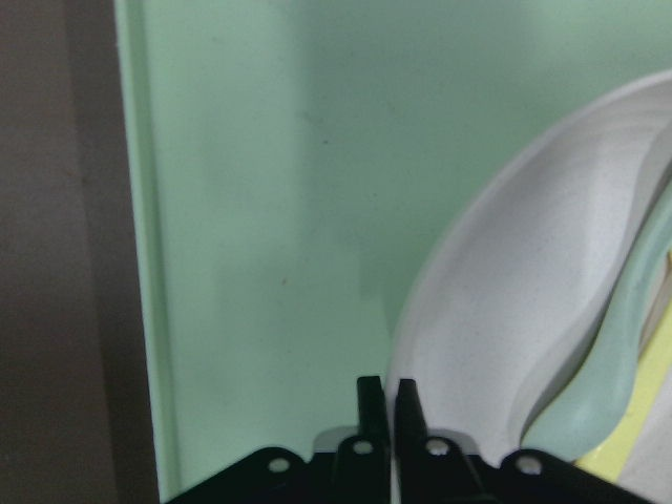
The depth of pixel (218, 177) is one hundred eighty-three millimetres.
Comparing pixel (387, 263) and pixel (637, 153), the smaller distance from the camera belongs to pixel (637, 153).
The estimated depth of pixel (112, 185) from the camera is one hundred seventy-five millimetres.
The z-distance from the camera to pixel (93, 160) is one hundred seventy-two millimetres.
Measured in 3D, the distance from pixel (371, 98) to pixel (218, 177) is sixty-six millimetres.
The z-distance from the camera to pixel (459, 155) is two hundred five millimetres.
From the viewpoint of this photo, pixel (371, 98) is one hundred ninety-one millimetres away.
